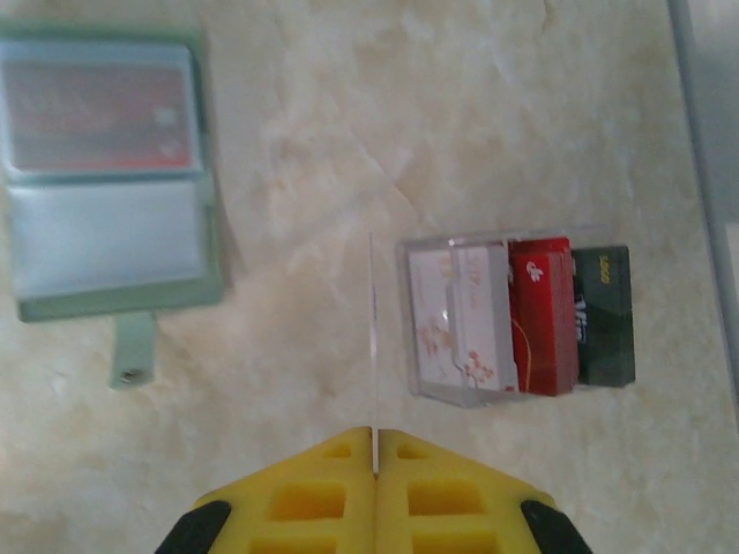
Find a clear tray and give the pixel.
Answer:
[462,396]

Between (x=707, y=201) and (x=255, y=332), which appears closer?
(x=255, y=332)

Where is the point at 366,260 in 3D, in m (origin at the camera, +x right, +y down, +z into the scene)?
(-0.002, -0.014, 0.299)

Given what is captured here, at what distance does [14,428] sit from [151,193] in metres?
0.149

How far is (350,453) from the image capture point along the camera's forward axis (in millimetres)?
80

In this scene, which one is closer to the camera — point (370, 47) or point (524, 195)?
point (370, 47)

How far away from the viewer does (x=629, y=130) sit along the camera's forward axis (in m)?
0.355

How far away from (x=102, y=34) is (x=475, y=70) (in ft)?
0.756

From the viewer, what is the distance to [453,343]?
28.4cm

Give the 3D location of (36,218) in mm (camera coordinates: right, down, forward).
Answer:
(-175, -33, 236)

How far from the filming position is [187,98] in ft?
0.821

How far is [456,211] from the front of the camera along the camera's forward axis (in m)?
0.316

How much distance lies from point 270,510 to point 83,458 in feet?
0.827

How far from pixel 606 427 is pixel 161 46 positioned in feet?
1.346

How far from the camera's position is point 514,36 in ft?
1.055

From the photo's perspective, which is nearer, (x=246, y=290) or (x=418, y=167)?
(x=246, y=290)

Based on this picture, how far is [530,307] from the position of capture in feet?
0.886

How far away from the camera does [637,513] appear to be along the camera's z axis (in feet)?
1.239
